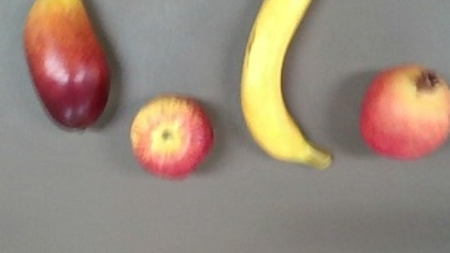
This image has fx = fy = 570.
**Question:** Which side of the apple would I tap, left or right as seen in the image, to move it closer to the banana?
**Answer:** Left

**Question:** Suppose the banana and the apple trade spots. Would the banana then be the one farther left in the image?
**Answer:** Yes

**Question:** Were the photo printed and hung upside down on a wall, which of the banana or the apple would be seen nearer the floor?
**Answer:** The banana

